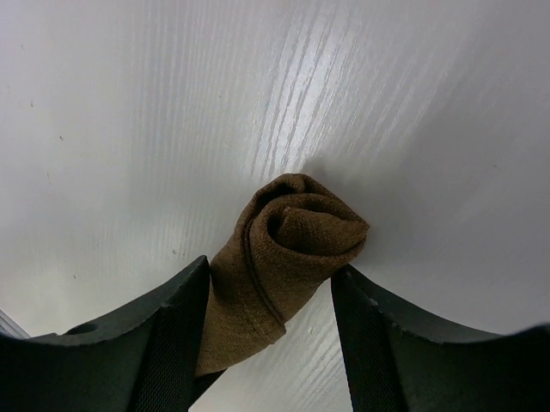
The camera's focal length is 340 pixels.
**Question:** Does the camera see the point at (91,102) at a greater distance than the point at (291,175)?
**Answer:** yes

**Question:** How much distance separates the camera from the point at (300,354)? Tell me briefly.
**Answer:** 7.6in or so.

**Question:** Distance from the point at (291,175) to the point at (154,172)? Tell me briefly.
**Answer:** Roughly 3.6in.

